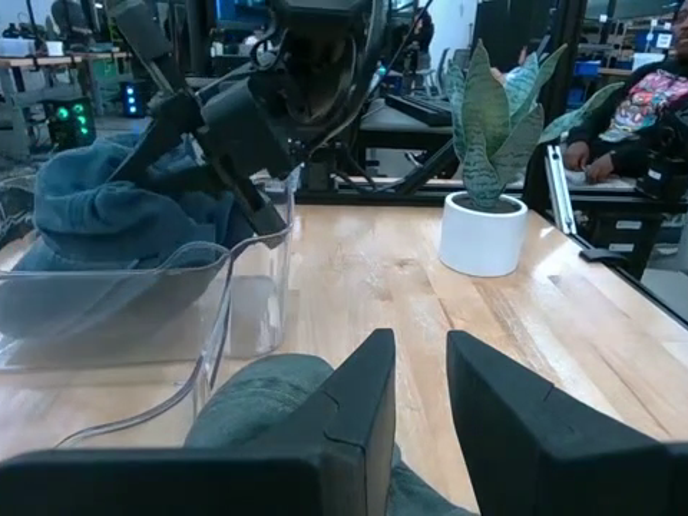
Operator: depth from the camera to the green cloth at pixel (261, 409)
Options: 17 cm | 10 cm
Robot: 17 cm
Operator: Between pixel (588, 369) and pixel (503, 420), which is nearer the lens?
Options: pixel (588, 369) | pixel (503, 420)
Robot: pixel (503, 420)
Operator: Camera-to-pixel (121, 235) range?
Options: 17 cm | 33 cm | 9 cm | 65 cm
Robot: 33 cm
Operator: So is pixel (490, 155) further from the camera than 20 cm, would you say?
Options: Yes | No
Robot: Yes
